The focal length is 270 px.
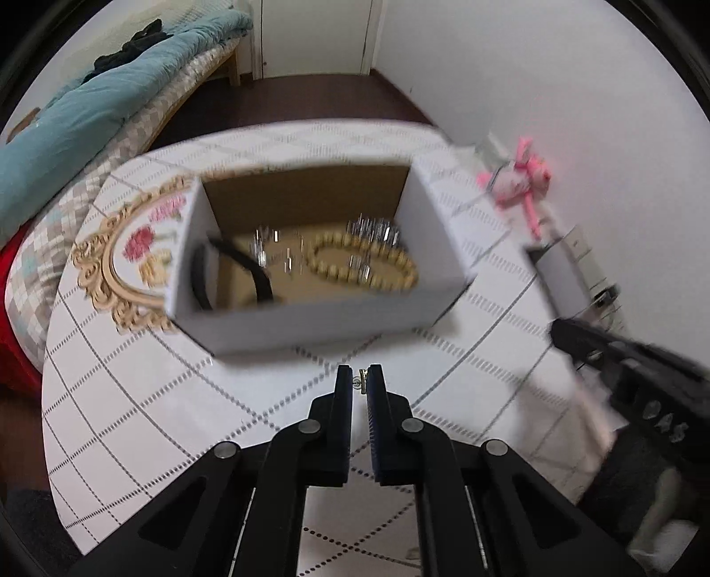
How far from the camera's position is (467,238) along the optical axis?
0.877 feet

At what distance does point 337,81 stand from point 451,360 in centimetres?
213.9

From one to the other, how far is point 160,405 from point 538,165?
2.994 feet

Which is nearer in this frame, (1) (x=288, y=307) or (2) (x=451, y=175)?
(1) (x=288, y=307)

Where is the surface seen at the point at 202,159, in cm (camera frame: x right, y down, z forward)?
(-20.9, -19.2, 28.8)

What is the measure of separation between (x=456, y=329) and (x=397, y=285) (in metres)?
0.062

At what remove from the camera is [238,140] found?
0.311 metres

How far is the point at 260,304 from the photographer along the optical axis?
197mm

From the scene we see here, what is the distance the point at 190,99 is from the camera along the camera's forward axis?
1.283 metres

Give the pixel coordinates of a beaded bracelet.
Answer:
(364, 263)

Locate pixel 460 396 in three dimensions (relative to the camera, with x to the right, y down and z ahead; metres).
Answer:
(0.080, 0.074, 0.192)

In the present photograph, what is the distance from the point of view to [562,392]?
19.8 cm

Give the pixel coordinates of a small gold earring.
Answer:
(362,381)

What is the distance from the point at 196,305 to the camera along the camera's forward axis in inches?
5.95

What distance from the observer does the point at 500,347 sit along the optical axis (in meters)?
0.214

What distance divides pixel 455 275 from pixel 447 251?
0.019m

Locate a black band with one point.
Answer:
[242,271]

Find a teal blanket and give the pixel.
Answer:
(89, 111)

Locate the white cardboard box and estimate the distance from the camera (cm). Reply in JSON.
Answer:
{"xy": [311, 318], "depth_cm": 15.2}

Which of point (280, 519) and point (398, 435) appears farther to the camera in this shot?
point (398, 435)

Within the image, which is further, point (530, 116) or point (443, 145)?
point (530, 116)

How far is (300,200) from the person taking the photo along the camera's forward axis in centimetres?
21.8
